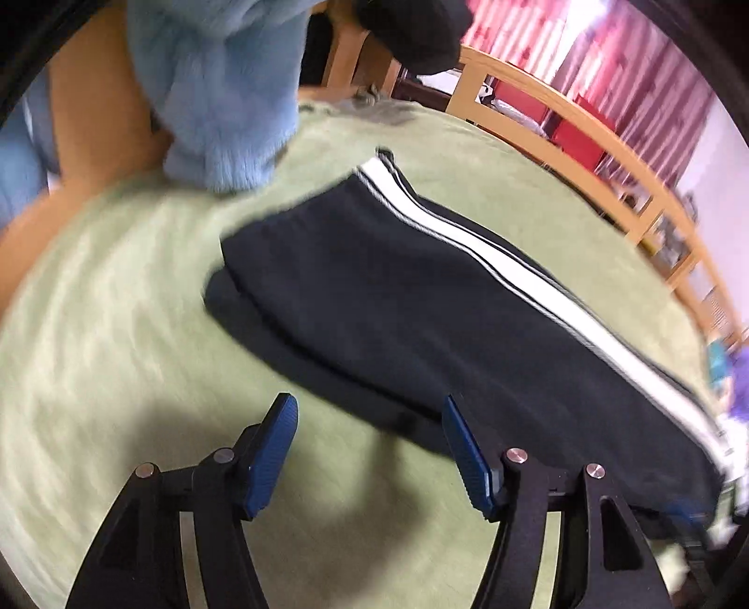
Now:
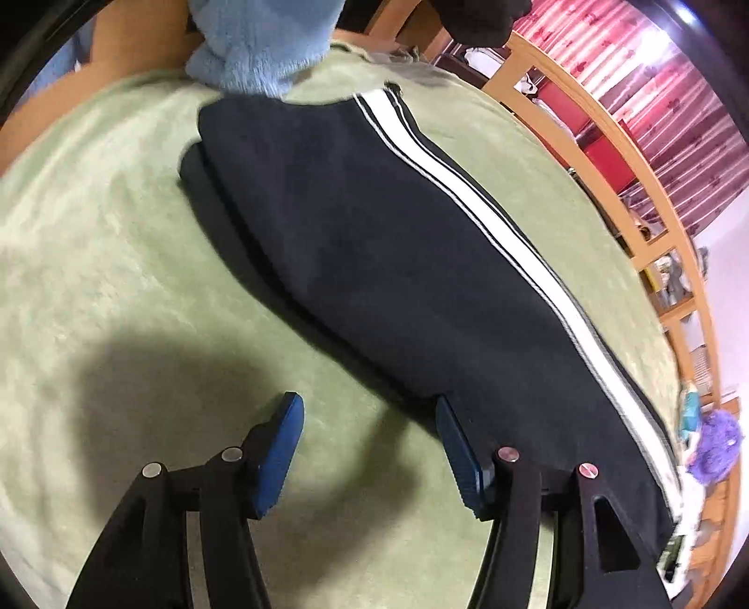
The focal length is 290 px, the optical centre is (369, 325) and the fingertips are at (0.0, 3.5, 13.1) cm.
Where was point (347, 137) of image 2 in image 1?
[361, 218]
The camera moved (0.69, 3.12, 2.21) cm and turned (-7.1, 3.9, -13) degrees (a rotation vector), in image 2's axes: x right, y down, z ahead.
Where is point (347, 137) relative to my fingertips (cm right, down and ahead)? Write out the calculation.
Match in image 1: (361, 218)
Lens distortion: too large to triangulate
Depth ≈ 17.1 cm
Right of the camera ≈ -1.5 cm
Down from the camera ≈ -13.1 cm
Offset = (right, down, depth) − fingertips = (-1.5, -13.1, 17.1) − (0.0, 3.5, 13.1) = (-1.5, -16.6, 4.0) cm
Between the fingers? no
